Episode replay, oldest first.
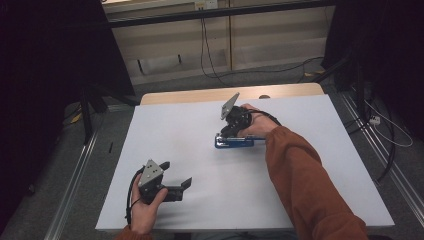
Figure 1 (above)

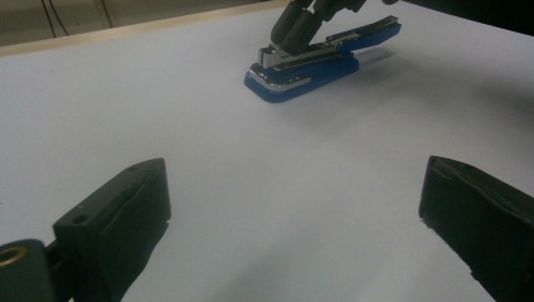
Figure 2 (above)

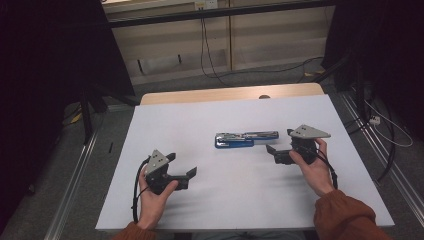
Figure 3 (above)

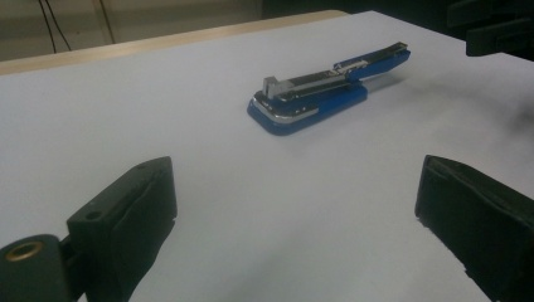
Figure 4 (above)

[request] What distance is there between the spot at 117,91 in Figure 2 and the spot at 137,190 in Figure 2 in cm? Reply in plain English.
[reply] approx 23.5 centimeters
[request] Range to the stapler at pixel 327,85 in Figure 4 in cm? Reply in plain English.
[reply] About 27.6 centimeters from the camera.
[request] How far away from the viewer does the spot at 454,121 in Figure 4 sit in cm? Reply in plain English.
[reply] 28.8 centimeters.
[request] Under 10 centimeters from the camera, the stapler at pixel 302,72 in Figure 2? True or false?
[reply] False
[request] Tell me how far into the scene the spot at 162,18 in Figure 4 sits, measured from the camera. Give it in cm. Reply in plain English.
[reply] 139.2 centimeters.
